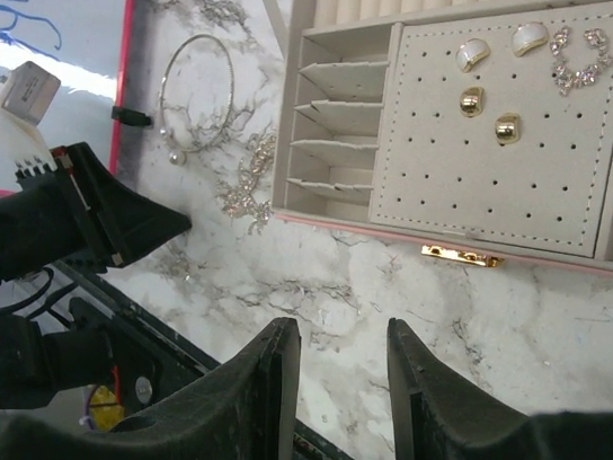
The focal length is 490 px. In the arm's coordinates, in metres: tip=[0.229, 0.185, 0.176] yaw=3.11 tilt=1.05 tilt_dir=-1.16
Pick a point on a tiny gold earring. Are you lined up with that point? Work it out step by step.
Tiny gold earring: at (470, 99)
Spot straight below the gripper: (521, 304)
Gap right in the picture ≈ 0.008 m (measured parallel to the ground, though from here the point appears left of the landing spot)
Gap up in the picture ≈ 0.091 m
Picture right, in the arm's axes = (cos(yaw), sin(yaw)) = (cos(3.11), sin(3.11)) = (-1.000, 0.032)
Picture up, in the arm's axes = (-sin(yaw), cos(yaw)) = (-0.032, -1.000)
Move = gap right × picture right + gap up × picture up = 0.008 × (-1.000, 0.032) + 0.091 × (-0.032, -1.000) = (-0.011, -0.091) m
New position = tip + move = (0.229, 0.185) + (-0.011, -0.091) = (0.218, 0.094) m
Distance to move = √((-0.011)² + (-0.091)²) = 0.092 m
Lined up (within 0.02 m)? 0.092 ≥ 0.02, so no
